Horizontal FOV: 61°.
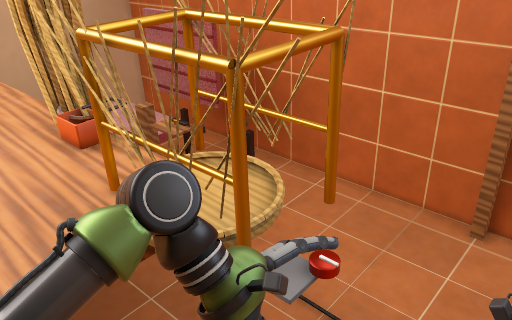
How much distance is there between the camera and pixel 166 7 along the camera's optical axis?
3.163 meters

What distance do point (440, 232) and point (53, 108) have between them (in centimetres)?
182.4

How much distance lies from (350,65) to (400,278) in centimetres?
111.6

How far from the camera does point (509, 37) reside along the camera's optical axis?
5.819 ft

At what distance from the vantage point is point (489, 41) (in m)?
1.828

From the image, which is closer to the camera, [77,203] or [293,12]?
[77,203]

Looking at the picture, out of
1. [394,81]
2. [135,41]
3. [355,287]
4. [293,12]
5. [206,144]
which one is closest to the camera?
[135,41]

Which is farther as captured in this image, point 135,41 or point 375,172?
point 375,172

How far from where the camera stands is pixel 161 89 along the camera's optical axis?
2749mm

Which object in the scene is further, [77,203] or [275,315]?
[275,315]

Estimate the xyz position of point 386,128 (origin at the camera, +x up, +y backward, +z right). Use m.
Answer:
(0.168, -2.312, 0.697)

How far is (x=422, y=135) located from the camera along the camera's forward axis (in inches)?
86.17

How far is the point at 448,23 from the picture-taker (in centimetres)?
191.1

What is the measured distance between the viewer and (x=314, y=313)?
5.668 ft

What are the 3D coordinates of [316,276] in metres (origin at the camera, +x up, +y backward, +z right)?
(-0.205, -0.761, 0.106)

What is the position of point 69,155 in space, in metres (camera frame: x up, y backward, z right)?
(0.013, -1.254, -0.540)

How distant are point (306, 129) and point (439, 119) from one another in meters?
0.827

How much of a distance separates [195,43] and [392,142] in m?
1.193

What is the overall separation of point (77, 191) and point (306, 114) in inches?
70.11

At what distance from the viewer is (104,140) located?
3.266 ft

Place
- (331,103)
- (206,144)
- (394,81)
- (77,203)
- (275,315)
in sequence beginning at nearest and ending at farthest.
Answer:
(331,103), (77,203), (275,315), (394,81), (206,144)

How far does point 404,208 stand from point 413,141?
14.86 inches

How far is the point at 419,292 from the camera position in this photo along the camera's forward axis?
71.16 inches
